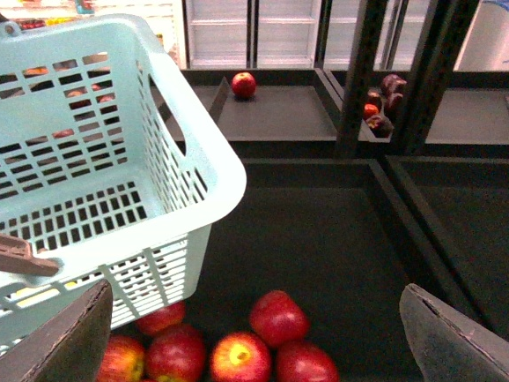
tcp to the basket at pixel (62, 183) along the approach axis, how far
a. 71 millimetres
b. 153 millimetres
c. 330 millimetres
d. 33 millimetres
c
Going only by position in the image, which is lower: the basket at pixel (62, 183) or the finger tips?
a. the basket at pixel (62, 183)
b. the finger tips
b
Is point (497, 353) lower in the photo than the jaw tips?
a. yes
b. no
a
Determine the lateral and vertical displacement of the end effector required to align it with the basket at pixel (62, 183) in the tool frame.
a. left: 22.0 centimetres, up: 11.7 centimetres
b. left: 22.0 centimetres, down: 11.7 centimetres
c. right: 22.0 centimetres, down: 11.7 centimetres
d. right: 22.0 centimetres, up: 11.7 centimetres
b
